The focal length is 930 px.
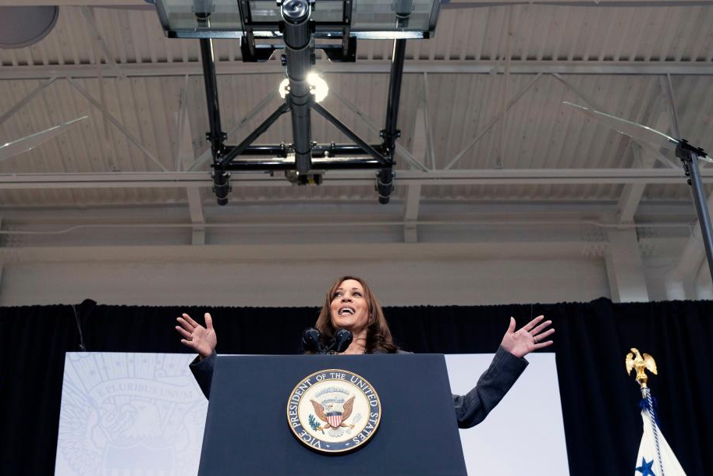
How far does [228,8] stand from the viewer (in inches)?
127

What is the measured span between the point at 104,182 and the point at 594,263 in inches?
171

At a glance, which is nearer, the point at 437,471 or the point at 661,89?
the point at 437,471

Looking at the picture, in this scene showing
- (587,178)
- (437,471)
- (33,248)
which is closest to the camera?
(437,471)

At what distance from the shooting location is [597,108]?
276 inches

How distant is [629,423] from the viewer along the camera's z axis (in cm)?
720

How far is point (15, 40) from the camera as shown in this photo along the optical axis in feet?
17.4

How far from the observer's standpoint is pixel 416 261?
8292 millimetres

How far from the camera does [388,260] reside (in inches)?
325

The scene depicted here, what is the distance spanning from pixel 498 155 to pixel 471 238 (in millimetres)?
1297

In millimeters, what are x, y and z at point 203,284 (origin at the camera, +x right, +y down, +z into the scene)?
(-1342, 406, 8143)

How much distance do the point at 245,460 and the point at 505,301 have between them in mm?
6715

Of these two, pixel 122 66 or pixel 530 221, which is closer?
pixel 122 66

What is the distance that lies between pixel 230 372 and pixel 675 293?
270 inches

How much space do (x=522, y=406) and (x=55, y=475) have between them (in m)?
3.45

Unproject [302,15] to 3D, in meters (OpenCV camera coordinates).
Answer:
(-0.19, -0.77, 3.20)

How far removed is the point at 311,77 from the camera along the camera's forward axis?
450cm

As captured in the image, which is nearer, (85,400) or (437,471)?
(437,471)

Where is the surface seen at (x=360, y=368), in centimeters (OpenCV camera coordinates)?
(1, 24, 176)

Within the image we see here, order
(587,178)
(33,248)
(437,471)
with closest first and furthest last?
(437,471) < (587,178) < (33,248)

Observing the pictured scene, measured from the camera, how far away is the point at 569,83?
6697mm

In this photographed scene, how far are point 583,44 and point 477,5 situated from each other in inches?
82.6

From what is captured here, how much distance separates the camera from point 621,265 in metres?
8.11
